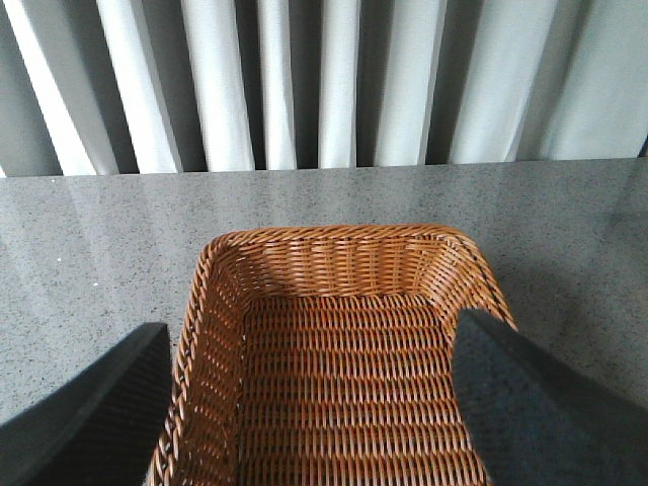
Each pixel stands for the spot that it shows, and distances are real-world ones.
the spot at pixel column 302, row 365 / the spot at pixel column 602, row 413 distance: 34.8 centimeters
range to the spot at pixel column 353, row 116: 63.2 centimeters
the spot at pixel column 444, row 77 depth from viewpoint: 62.9 centimeters
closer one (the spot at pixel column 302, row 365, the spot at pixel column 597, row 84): the spot at pixel column 302, row 365
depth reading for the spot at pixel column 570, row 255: 52.8 centimeters
